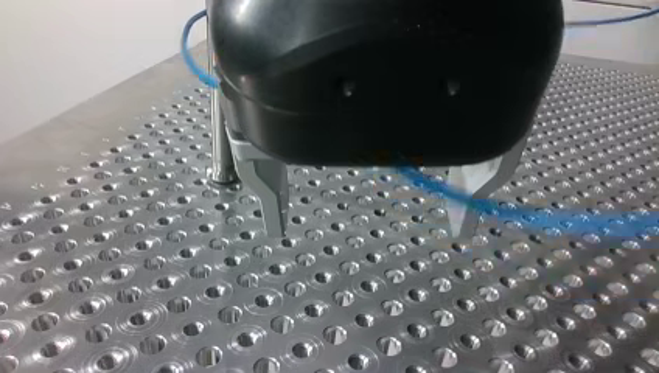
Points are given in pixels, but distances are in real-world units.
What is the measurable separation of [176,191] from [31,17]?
1274mm

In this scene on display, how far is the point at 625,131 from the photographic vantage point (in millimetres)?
400

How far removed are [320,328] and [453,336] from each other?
0.05 metres

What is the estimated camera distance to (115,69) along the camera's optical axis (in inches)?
49.03

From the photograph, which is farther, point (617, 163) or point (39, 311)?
point (617, 163)

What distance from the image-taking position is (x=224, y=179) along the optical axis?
0.26 metres

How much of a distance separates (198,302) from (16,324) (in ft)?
0.20

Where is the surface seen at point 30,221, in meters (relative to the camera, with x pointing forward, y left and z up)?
(0.215, 0.138, -0.009)

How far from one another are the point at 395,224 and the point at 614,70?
19.80 inches

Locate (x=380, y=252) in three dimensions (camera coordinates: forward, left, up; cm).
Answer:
(22.0, -2.1, -2.4)

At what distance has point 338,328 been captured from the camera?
178mm

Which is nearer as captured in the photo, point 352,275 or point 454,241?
point 352,275

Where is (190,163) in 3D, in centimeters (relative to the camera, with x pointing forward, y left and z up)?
(27.6, 8.4, 2.2)

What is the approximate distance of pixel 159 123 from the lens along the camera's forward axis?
0.32 meters

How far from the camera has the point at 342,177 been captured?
0.28 meters

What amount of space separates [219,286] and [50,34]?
1.33 m

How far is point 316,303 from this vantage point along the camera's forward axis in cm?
18.7

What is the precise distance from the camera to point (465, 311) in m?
0.19

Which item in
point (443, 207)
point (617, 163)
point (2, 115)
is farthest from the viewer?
point (2, 115)

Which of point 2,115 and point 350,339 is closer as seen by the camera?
point 350,339

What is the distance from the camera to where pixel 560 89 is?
49.0cm

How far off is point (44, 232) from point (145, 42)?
1125 millimetres

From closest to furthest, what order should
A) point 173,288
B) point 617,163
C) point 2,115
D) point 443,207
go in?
1. point 173,288
2. point 443,207
3. point 617,163
4. point 2,115
